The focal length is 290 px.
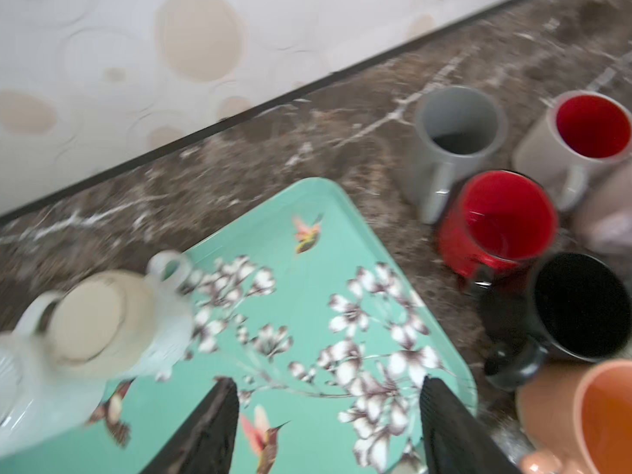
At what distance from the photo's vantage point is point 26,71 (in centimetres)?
32.5

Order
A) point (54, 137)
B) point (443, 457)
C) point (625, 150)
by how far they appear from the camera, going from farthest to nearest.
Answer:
point (54, 137) > point (625, 150) > point (443, 457)

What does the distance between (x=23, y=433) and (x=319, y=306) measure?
269 millimetres

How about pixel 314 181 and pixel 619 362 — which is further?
pixel 314 181

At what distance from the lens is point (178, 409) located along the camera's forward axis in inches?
12.35

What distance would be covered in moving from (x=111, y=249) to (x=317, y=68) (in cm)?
38.5

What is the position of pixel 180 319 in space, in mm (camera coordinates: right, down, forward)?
(-141, 81, 315)

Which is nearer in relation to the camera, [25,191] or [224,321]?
[224,321]

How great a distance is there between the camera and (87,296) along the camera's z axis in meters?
0.26

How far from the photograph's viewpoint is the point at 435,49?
0.44 m

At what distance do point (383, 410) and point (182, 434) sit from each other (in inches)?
10.56

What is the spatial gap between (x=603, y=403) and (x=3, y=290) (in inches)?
26.75

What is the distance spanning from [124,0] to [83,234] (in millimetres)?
270

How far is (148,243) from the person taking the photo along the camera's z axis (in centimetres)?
38.7

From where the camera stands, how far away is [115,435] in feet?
1.03

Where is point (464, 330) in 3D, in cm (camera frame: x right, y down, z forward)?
(16.3, 9.5, 31.0)

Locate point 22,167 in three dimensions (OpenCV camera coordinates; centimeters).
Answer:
(-39.3, -8.8, 40.7)

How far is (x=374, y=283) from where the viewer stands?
33.3cm

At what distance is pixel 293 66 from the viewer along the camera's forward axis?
444mm

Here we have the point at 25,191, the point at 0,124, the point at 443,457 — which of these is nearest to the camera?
the point at 443,457

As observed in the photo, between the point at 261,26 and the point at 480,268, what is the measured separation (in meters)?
0.38

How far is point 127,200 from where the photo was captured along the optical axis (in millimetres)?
413

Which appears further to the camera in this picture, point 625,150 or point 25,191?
point 25,191
